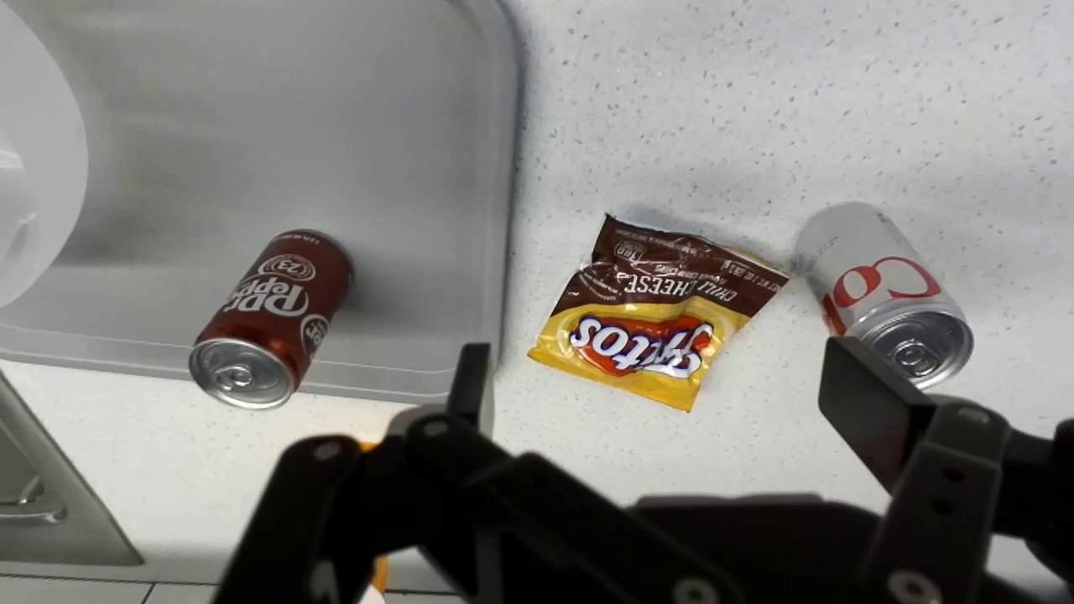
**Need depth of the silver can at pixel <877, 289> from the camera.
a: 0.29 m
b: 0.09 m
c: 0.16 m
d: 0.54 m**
a

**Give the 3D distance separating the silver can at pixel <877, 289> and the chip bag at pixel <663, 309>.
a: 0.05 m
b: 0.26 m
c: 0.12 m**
c

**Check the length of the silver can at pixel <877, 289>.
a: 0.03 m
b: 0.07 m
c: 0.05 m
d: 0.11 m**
d

